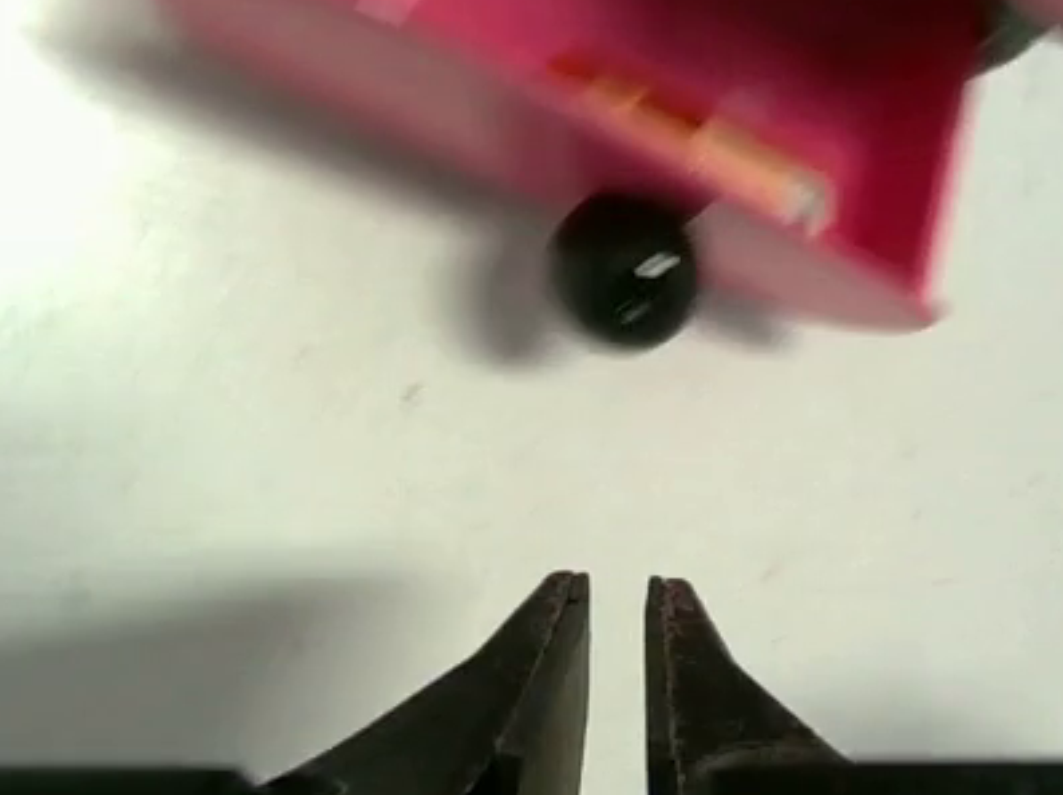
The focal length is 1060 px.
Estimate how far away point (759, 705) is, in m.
0.10
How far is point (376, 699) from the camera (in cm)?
21.5
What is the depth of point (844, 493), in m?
0.32
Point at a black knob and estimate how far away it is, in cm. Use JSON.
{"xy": [625, 255], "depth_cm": 19.1}
